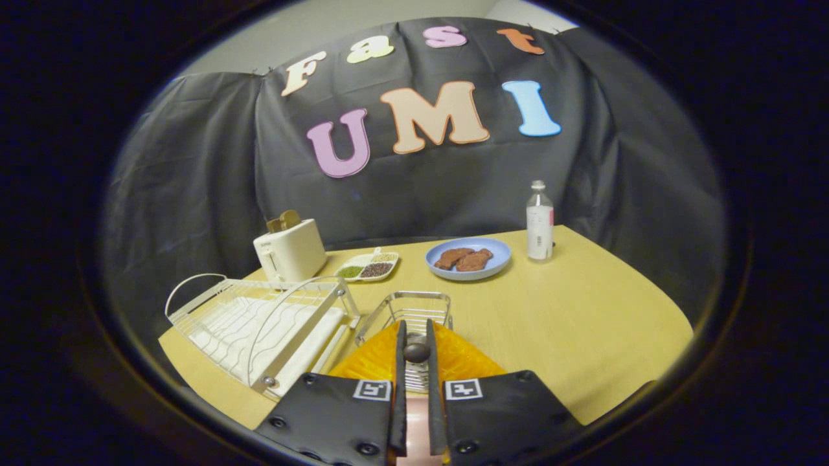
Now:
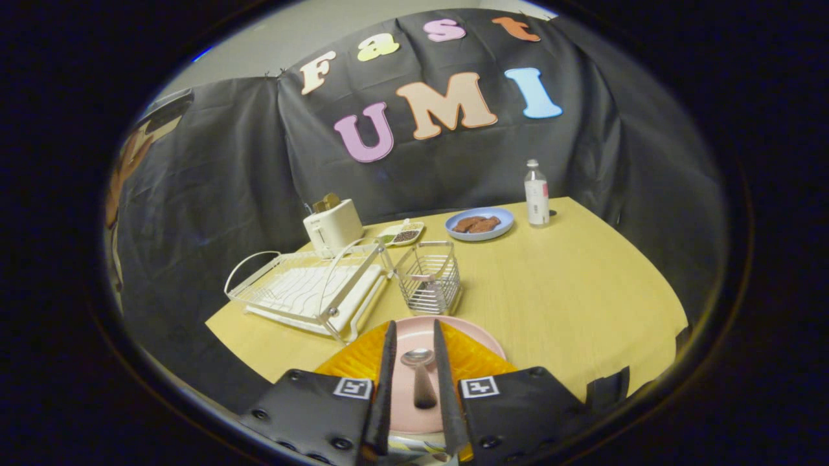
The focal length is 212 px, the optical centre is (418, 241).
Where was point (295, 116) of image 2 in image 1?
[269, 119]
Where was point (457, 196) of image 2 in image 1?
[438, 222]
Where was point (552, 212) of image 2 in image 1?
[553, 244]
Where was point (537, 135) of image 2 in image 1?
[532, 155]
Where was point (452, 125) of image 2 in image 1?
[438, 140]
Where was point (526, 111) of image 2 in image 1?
[521, 128]
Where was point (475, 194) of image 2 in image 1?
[458, 220]
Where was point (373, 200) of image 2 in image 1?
[340, 221]
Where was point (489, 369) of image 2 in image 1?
on the gripper
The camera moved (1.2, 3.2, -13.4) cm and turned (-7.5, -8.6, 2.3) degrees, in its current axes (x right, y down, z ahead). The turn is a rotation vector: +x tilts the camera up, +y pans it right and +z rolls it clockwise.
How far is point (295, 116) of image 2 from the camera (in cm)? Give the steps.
In image 1: (269, 119)
Lens distortion: too large to triangulate
Depth ≈ 89.1 cm
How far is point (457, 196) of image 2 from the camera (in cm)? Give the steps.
In image 1: (438, 222)
Lens distortion: too large to triangulate
Depth ≈ 90.0 cm
